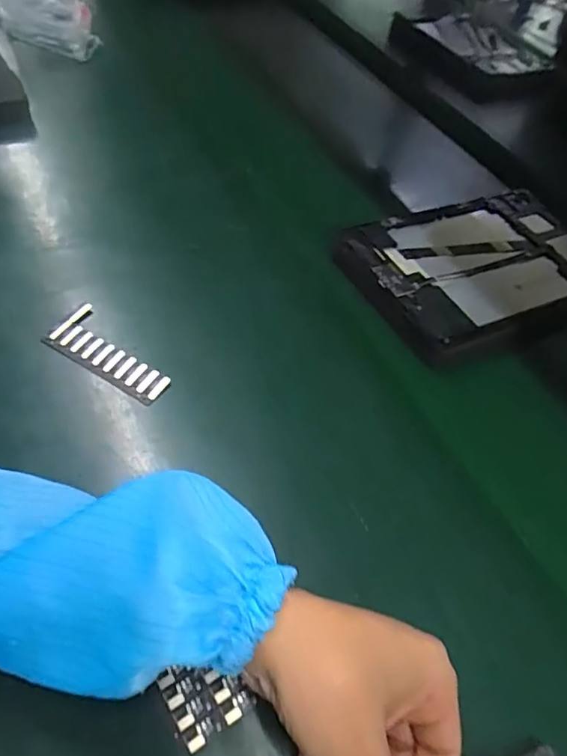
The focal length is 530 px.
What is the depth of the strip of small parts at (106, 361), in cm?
37.3
